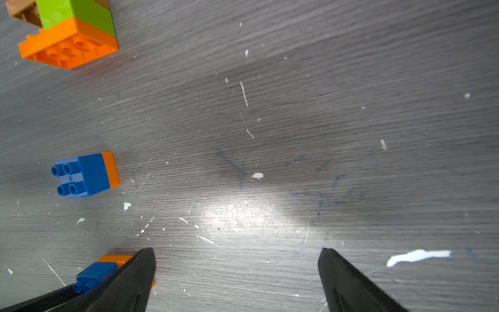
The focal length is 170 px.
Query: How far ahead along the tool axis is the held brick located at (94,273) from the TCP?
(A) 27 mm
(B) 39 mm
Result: B
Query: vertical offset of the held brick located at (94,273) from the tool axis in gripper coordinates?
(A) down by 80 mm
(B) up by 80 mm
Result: A
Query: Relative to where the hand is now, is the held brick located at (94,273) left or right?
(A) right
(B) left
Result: B
